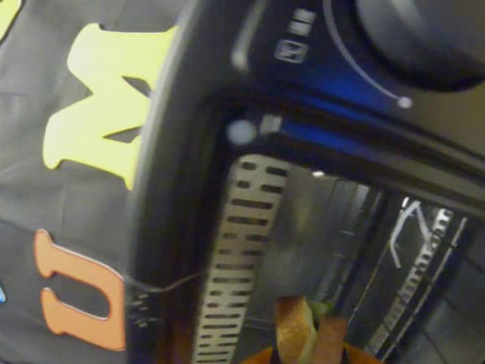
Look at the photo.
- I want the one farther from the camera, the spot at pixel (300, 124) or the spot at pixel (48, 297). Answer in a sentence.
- The farther one is the spot at pixel (48, 297).
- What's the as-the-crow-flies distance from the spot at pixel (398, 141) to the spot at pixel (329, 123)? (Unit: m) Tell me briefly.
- Straight line: 0.015 m.
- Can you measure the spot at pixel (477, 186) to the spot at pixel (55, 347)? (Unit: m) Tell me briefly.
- Close to 0.883 m.
